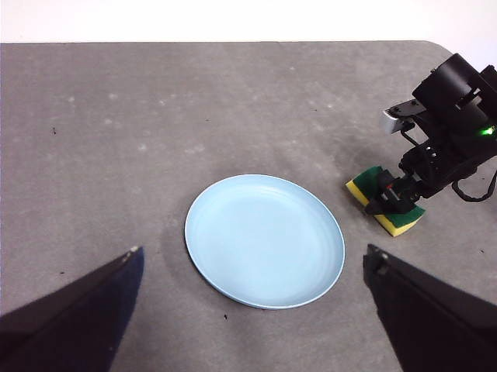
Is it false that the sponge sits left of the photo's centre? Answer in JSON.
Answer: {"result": "yes"}
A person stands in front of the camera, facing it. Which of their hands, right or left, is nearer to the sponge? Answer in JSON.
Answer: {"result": "left"}
